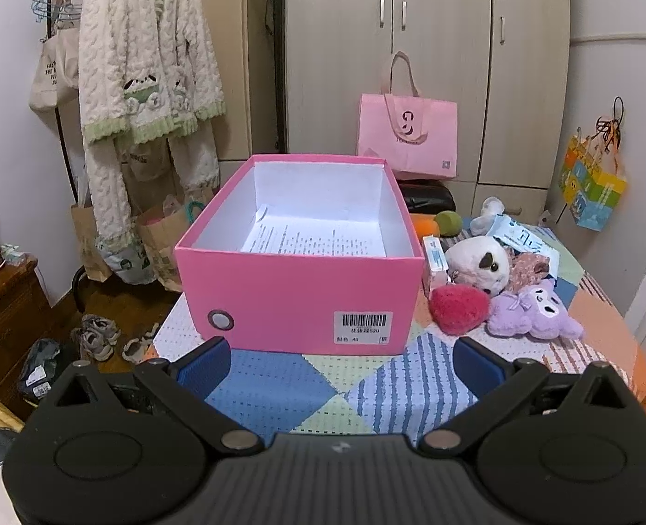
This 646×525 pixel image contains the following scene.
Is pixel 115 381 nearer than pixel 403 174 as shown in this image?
Yes

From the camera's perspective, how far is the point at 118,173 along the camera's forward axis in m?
0.850

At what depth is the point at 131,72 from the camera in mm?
728

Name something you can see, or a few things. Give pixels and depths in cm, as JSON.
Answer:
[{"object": "patchwork-covered table", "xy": [288, 389], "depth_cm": 27.8}, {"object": "open pink box", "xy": [298, 292], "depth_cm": 27.4}, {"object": "purple plush", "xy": [536, 313], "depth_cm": 30.7}, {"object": "fleece robe", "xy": [145, 74], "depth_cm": 76.6}, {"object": "red fluffy heart", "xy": [457, 308], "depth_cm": 32.2}]

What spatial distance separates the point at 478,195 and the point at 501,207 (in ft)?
2.571

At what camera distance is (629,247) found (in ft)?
2.241

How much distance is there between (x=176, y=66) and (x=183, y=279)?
3.130ft

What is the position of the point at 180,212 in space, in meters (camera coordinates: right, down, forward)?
(-0.482, -0.165, 1.090)

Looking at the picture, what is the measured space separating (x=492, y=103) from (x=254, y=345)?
3.779ft

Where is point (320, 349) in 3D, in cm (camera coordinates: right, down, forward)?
(-0.2, 7.9, 30.9)

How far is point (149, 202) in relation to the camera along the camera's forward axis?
137.2 cm

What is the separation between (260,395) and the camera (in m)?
0.274

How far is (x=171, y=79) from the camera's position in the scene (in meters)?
0.889

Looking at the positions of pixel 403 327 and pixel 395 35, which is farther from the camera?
pixel 395 35

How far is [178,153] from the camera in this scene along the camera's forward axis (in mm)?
1160

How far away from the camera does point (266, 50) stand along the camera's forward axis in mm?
1191

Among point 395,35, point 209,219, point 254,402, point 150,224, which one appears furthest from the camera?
point 150,224

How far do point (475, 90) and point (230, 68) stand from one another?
88.0 centimetres
